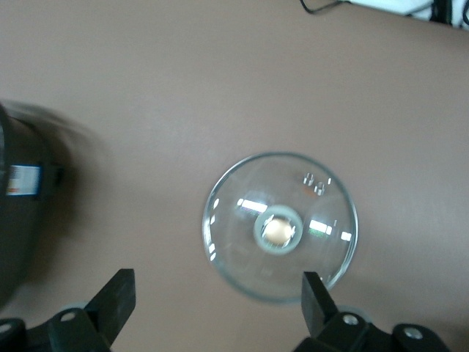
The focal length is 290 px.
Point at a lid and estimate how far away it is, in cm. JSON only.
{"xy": [281, 220], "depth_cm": 42.2}
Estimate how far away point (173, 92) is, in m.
0.478
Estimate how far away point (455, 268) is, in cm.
41.5
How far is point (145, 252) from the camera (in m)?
0.473
